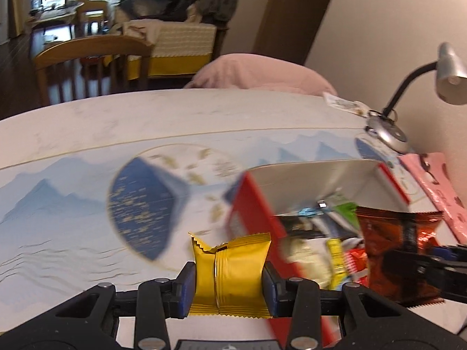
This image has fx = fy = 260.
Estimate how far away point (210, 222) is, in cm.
37.4
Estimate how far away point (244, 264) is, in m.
0.143
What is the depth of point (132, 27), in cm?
138.3
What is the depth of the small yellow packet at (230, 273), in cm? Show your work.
Real size ≈ 4.4 cm
Edge pixels: (230, 241), (230, 315)
Apparent size = 315 − 241 = 74 px
Depth = focal length × real size / apparent size = 260 × 4.4 / 74 = 15.5 cm
